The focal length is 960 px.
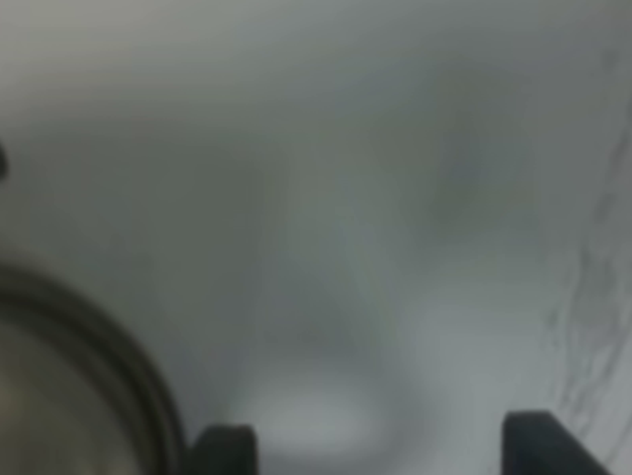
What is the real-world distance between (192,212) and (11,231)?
3.7cm

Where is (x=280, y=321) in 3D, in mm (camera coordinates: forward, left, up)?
(202, 7, -18)

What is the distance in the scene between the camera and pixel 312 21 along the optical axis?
7.83 inches

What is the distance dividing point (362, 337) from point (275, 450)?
3.0 centimetres

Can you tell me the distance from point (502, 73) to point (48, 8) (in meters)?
0.094

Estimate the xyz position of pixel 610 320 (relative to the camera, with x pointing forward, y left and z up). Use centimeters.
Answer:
(20.2, -6.2, -1.7)

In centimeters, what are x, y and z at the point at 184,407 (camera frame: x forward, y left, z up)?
(20.1, 2.7, -3.5)

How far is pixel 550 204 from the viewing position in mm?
201

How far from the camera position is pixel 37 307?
19.9 cm

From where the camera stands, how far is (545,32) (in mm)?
200

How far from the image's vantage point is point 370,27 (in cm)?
19.9

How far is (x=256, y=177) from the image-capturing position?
20.0cm

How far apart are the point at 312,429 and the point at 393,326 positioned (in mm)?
27

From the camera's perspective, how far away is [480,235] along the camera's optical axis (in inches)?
7.92

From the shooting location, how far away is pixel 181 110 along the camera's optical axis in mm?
200

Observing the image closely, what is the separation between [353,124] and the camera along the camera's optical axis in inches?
7.88

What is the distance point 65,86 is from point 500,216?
0.094 m

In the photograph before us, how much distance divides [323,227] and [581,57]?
64mm
